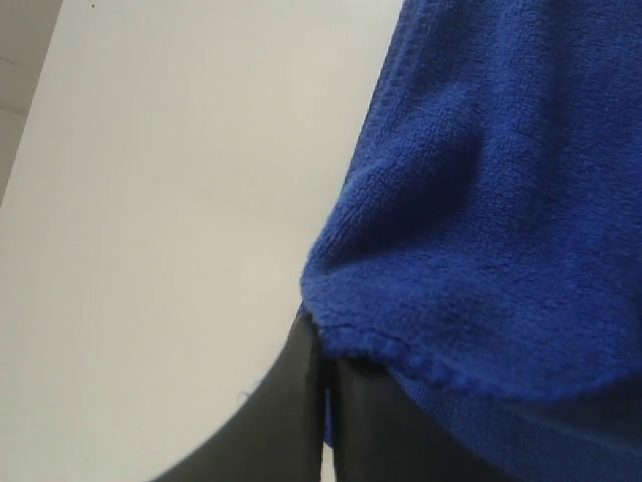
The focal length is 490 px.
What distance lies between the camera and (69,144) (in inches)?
12.42

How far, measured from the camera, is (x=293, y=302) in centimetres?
21.0

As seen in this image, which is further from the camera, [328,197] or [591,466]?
[328,197]

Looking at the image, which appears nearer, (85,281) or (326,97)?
(326,97)

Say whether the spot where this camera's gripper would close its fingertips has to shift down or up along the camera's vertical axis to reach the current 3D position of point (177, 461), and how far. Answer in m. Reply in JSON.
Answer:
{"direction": "down", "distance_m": 0.079}

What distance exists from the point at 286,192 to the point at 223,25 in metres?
0.106

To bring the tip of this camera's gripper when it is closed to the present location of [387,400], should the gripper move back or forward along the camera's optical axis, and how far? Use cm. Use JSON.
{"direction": "back", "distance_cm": 4.0}

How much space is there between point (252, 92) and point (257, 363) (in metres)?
0.128

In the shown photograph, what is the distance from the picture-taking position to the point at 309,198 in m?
0.215

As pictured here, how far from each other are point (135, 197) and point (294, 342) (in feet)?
0.676

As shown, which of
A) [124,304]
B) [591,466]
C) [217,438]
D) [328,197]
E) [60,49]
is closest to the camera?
[217,438]

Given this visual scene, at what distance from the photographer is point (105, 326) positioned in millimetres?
272

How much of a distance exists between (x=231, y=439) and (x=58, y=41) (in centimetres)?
35.4

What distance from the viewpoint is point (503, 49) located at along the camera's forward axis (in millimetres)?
162

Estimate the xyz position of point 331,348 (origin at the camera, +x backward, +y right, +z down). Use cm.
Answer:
(-9.7, 0.2, 2.5)

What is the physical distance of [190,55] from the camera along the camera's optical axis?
273 mm

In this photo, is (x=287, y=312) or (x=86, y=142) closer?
(x=287, y=312)

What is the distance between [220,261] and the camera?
0.777 feet

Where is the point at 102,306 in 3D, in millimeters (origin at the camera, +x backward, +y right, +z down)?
(-277, -120, 49)

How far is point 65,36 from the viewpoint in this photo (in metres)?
0.339

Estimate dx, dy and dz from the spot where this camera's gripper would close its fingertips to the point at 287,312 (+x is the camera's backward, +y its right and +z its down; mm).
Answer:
(-91, -15, 8)

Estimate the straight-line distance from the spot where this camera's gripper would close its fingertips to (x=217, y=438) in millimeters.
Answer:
53

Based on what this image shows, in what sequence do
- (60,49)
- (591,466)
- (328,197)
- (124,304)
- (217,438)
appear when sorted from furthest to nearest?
(60,49) > (124,304) > (328,197) > (591,466) > (217,438)

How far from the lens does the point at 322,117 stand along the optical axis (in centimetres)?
21.9

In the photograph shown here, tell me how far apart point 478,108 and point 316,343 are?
99mm

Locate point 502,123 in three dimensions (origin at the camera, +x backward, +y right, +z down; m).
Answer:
(-0.154, 0.057, -0.030)

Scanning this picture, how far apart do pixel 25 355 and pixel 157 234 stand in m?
0.129
